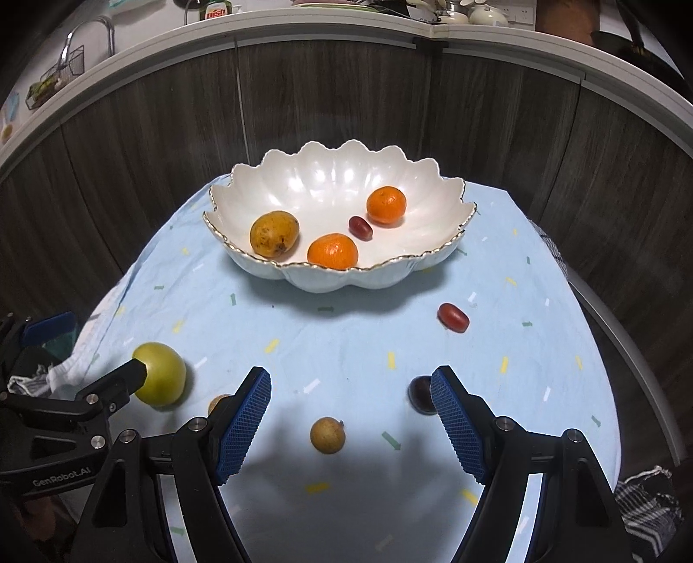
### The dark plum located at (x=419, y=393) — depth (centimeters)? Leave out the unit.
16.4

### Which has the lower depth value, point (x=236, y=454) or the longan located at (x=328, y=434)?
point (x=236, y=454)

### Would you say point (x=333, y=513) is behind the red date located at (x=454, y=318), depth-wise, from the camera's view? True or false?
false

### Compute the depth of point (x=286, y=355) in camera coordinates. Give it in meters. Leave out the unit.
0.199

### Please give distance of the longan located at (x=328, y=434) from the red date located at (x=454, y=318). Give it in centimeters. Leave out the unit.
13.7

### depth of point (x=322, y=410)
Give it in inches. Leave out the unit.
6.7

